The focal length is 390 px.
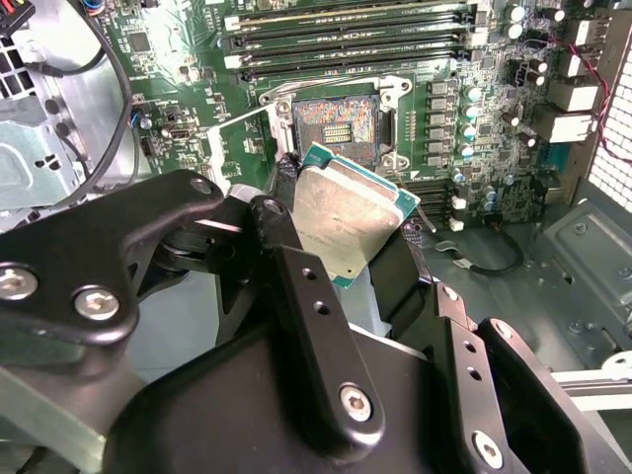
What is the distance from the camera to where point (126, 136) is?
29.5 centimetres

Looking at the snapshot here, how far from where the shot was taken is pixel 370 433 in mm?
61

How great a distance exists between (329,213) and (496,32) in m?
0.190

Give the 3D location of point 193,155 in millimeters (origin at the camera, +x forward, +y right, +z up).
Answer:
(291, -91, 59)

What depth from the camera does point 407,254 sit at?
0.136m

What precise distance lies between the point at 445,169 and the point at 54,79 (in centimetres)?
28.8

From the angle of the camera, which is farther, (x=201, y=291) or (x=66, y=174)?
(x=201, y=291)

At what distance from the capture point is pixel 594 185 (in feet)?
0.829

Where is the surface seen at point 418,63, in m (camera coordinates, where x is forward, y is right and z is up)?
(0.253, 0.067, 0.112)

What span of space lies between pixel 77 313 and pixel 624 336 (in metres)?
0.242

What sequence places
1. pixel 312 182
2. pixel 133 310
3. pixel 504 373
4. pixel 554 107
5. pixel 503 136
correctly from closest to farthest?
pixel 133 310 → pixel 504 373 → pixel 312 182 → pixel 554 107 → pixel 503 136

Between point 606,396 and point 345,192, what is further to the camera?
point 606,396

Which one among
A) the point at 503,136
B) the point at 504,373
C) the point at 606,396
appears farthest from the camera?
the point at 503,136

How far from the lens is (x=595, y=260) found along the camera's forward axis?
9.00 inches

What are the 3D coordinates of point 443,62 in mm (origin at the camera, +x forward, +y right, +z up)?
(252, 84, 112)

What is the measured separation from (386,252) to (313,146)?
0.157 ft

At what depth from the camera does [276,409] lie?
6.5cm

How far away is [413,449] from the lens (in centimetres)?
6.9

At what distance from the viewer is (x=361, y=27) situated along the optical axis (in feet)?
0.787

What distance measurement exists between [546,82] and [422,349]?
0.241 meters

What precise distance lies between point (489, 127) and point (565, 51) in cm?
6.1

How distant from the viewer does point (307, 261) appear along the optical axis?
94mm

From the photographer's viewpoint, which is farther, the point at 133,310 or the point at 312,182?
the point at 312,182
